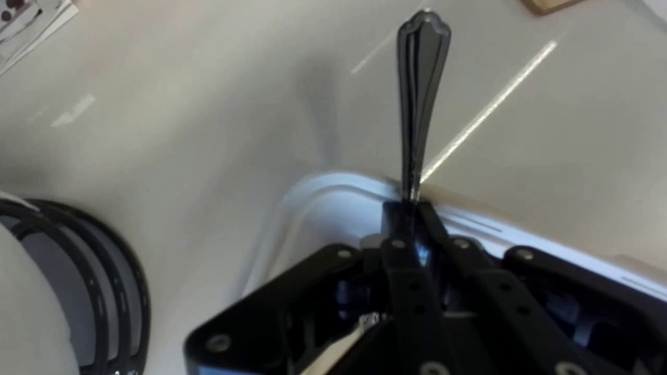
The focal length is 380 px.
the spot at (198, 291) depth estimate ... 0.226 metres
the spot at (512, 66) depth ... 0.244 metres
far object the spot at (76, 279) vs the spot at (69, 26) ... The spot at (69, 26)
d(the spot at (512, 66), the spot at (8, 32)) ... 0.330 metres
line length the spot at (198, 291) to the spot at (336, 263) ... 0.143 metres
